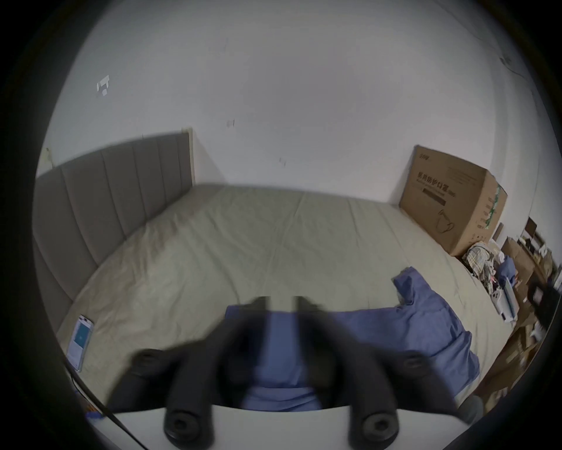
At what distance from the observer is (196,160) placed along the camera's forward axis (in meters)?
0.959

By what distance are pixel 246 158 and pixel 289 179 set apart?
0.308 m

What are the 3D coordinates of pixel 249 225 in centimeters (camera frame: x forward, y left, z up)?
(61.4, 12.0, -0.1)

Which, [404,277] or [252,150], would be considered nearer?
[404,277]

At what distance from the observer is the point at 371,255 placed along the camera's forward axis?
1.726 ft

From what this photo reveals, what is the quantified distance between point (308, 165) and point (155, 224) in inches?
34.97

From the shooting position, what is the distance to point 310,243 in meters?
0.555

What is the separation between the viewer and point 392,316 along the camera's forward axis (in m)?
0.310

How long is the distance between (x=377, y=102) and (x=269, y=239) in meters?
1.056

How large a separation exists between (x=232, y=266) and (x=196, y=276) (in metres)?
0.102

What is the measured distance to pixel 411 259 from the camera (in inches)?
20.47

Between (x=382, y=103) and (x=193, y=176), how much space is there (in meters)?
1.335

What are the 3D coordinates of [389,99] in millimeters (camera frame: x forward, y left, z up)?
(709, -697, 809)

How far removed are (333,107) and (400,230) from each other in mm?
792

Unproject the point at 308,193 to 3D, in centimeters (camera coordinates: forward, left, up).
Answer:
(98.8, -16.8, 19.3)

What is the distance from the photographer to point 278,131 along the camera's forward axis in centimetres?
88.0

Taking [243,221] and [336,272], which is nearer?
[336,272]

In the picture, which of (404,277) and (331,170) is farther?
(331,170)

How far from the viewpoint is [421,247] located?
1.963 ft

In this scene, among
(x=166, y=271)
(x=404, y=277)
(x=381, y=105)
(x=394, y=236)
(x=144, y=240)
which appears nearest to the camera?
(x=166, y=271)

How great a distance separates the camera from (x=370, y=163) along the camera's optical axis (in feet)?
3.141

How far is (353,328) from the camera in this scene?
284 millimetres

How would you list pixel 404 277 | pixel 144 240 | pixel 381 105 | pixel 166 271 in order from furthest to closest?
pixel 381 105 > pixel 144 240 > pixel 404 277 > pixel 166 271
